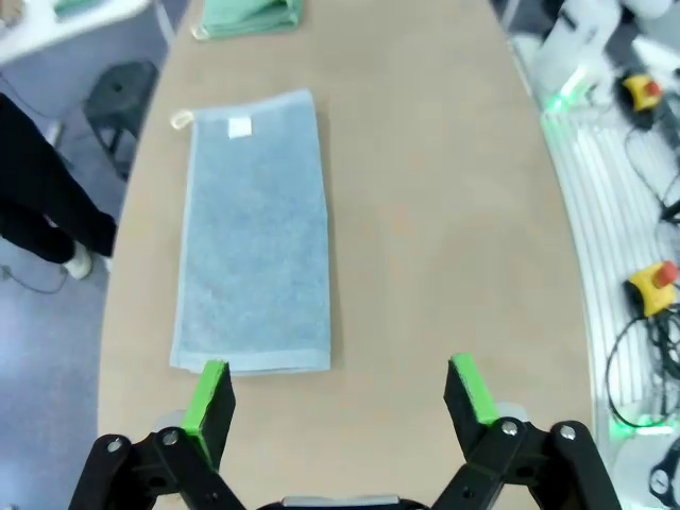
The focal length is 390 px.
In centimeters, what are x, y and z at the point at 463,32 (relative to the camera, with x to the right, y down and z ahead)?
(22.2, -40.6, 57.3)

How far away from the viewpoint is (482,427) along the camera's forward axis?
100 mm

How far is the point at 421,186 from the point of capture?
0.47m

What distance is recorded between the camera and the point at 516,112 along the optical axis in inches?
20.20

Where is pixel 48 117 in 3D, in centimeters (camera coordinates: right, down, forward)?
(-166.6, -83.1, 165.5)

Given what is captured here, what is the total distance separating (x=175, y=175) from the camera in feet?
1.57

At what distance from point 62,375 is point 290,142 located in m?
1.42

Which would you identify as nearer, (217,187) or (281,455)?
(281,455)

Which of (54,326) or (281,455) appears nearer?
(281,455)

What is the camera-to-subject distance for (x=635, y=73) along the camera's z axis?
2.269ft

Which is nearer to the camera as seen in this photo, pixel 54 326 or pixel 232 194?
pixel 232 194

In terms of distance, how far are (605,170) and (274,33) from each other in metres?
0.69

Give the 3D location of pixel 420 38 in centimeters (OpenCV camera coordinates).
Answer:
(13.8, -37.4, 56.3)

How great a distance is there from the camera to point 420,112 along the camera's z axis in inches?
20.01

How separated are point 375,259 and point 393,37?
394 mm

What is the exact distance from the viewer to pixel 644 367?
1.698ft

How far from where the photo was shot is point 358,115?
1.659 feet

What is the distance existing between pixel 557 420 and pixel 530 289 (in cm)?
16.1

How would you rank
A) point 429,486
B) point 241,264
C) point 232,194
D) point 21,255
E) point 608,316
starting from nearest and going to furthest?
point 429,486 < point 241,264 < point 232,194 < point 608,316 < point 21,255

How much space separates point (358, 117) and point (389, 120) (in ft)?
0.14

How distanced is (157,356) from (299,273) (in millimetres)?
191

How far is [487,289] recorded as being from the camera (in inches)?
16.74

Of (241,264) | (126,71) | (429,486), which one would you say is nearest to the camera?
(429,486)
